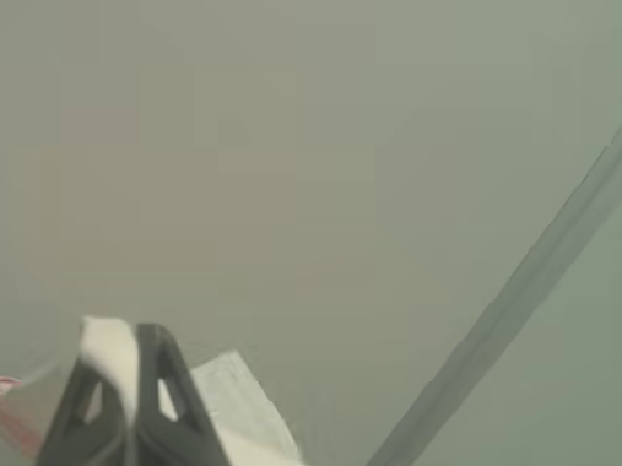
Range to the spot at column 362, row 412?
Estimated at 739 mm.
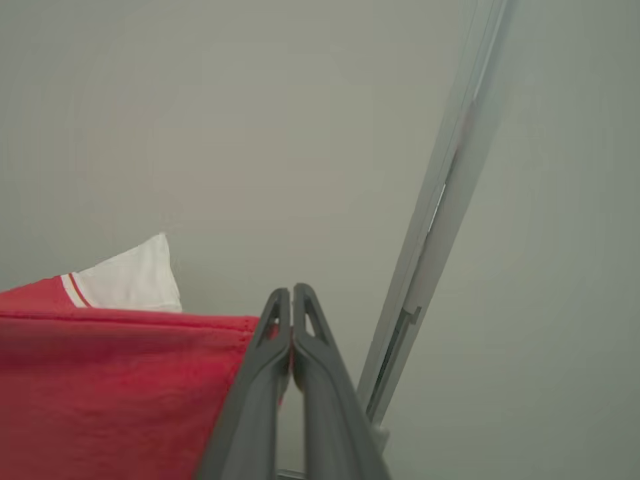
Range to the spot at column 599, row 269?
Estimated at 475 mm.
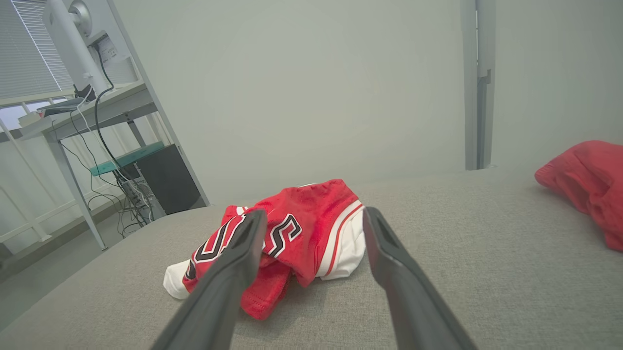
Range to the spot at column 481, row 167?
Estimated at 674 mm.
